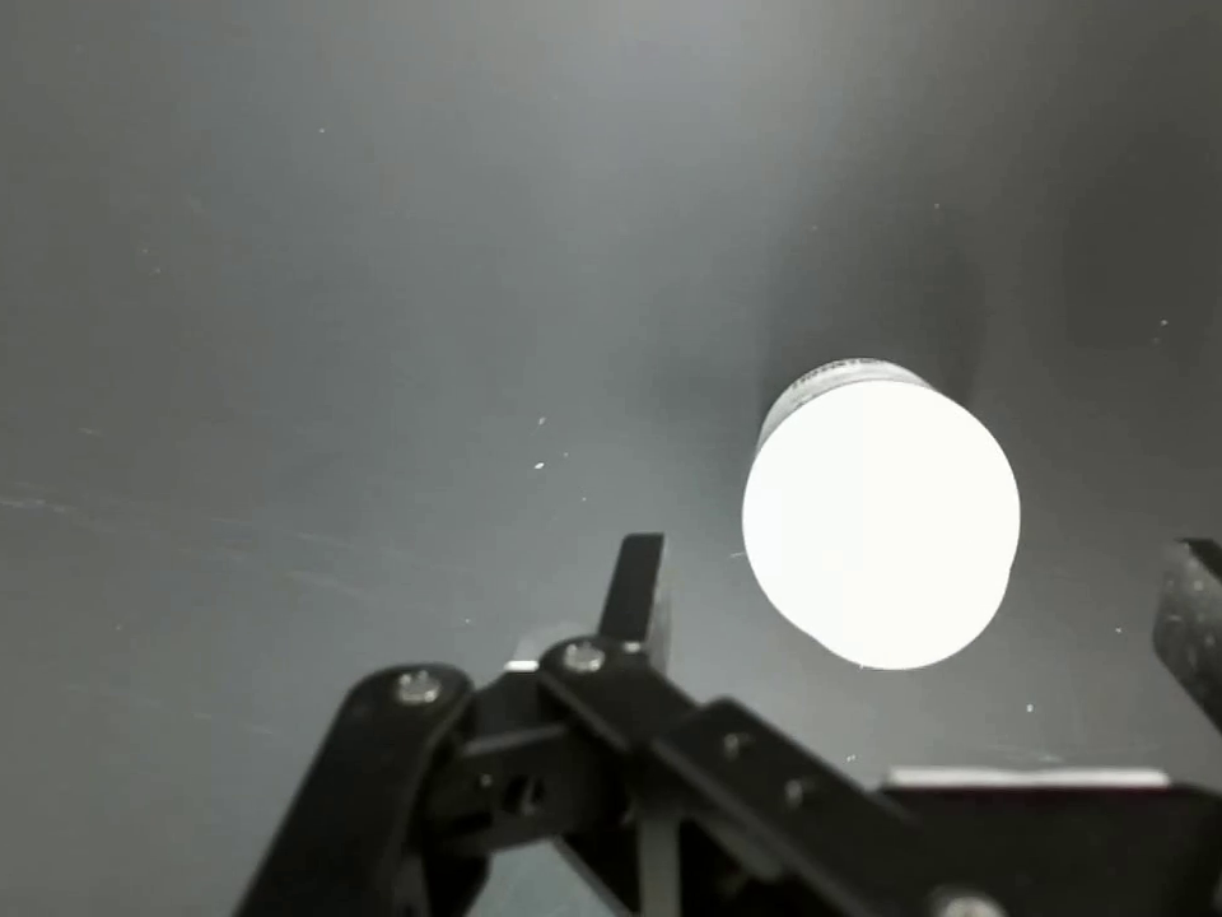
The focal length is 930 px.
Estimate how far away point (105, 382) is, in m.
0.268
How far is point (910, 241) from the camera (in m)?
0.250
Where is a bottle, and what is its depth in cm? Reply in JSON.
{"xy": [882, 522], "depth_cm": 17.4}
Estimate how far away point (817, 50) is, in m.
0.242
